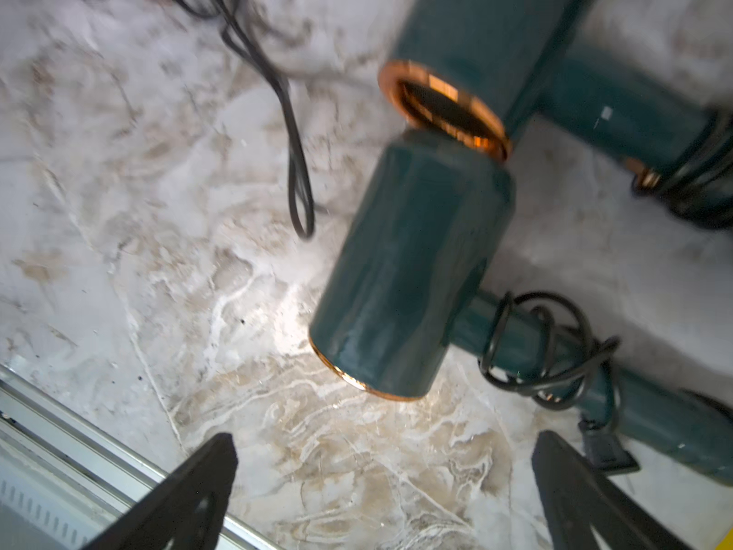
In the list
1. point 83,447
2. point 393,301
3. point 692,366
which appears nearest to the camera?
point 393,301

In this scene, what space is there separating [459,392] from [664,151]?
16.2cm

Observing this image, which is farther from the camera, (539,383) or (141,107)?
(141,107)

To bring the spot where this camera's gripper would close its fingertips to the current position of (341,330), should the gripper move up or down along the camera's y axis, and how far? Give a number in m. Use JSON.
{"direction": "up", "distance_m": 0.027}

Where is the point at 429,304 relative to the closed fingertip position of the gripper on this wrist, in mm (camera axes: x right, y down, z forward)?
(22, -38, 40)

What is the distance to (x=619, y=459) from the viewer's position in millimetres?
167

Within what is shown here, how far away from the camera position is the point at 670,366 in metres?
0.171

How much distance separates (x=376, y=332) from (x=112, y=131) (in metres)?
0.261

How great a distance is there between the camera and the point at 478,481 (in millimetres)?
209

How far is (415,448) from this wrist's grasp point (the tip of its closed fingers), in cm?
14.2

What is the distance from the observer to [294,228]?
221 mm

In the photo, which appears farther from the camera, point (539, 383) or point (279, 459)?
point (279, 459)

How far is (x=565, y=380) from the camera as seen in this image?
13.4 centimetres

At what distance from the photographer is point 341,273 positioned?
14.8 cm

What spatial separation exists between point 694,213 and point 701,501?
0.167 m

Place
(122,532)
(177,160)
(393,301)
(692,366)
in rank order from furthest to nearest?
1. (177,160)
2. (692,366)
3. (393,301)
4. (122,532)

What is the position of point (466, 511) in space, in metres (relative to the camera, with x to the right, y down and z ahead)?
(0.071, 0.155, 0.214)

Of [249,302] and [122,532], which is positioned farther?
[249,302]

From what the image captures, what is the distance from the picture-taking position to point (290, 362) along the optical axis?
235 millimetres

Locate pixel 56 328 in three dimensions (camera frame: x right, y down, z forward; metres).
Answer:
(-0.270, 0.044, 0.288)

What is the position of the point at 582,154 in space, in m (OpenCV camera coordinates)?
(0.126, -0.065, 0.171)

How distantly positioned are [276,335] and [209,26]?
0.676 ft

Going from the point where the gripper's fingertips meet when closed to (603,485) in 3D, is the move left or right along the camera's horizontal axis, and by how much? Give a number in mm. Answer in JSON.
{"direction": "right", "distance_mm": 48}

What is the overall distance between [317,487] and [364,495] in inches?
1.49

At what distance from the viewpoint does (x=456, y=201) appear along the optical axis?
0.125m

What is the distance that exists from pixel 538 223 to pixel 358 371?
13.5 centimetres

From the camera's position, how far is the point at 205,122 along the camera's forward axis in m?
0.228
